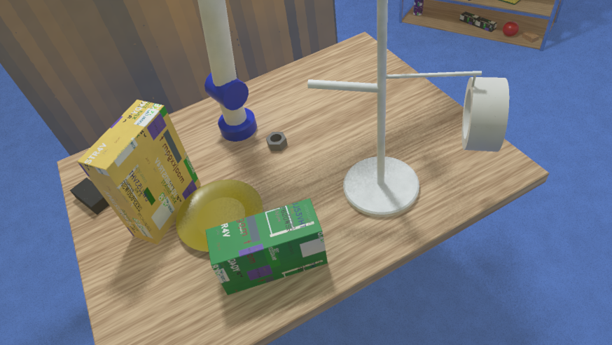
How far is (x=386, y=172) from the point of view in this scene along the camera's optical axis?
0.852 m

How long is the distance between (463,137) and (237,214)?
0.425m

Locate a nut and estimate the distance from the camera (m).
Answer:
[277,144], 0.930 m

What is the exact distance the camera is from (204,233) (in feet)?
2.693

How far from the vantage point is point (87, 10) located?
1.006m

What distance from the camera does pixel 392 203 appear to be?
803mm

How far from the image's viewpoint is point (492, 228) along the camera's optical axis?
62.34 inches

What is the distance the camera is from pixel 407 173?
2.769 ft

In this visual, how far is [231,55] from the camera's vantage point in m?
0.857

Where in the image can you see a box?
[89, 195]

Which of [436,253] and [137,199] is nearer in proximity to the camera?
[137,199]

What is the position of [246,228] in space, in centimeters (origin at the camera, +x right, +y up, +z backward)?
(-9.3, -8.9, -69.9)

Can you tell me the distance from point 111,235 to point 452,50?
1985 millimetres

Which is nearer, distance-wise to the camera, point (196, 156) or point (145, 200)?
point (145, 200)

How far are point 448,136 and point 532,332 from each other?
2.615 feet

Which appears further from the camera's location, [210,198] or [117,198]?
[210,198]

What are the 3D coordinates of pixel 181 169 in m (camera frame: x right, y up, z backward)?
(-0.235, 0.006, -0.835)

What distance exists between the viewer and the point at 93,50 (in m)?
1.068

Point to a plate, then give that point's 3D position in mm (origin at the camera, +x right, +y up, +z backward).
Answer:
(215, 210), at (-174, -72, -855)

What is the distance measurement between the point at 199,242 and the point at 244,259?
158 millimetres
